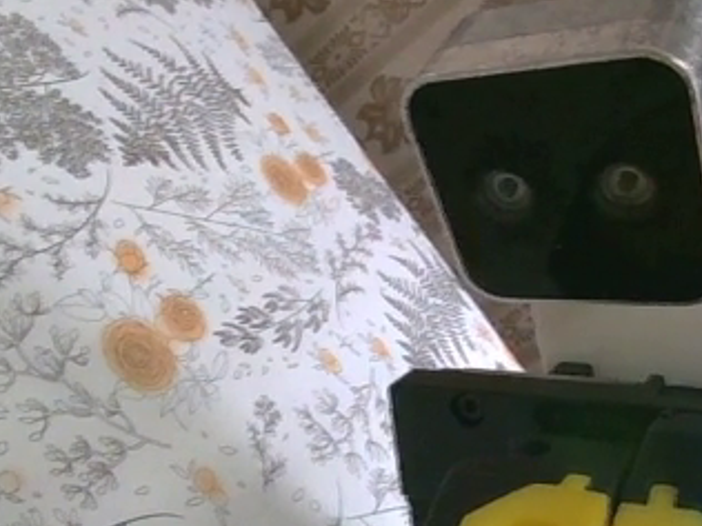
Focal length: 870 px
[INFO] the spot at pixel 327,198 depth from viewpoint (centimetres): 62.0
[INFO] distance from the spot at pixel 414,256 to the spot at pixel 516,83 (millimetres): 552
